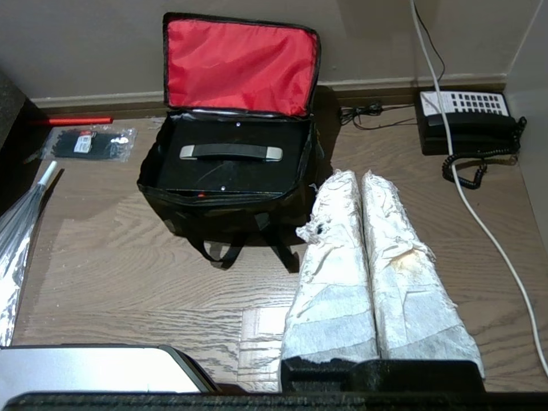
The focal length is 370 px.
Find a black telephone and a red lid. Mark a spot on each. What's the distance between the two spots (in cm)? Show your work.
Black telephone: at (486, 132), depth ≈ 81.0 cm
Red lid: at (240, 61), depth ≈ 73.5 cm
Gap in the image plane ≈ 53.8 cm
Depth gap = 81.0 − 73.5 = 7.5 cm
Straight-line distance = √(gap in the image plane² + depth gap²) = √(53.8² + 7.5²) = 54.3 cm
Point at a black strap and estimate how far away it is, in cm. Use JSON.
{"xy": [227, 260], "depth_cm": 75.8}
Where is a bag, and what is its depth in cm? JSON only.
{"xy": [230, 163], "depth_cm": 69.3}
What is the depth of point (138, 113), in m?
0.950
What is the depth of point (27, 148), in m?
0.924
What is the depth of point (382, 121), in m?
0.912
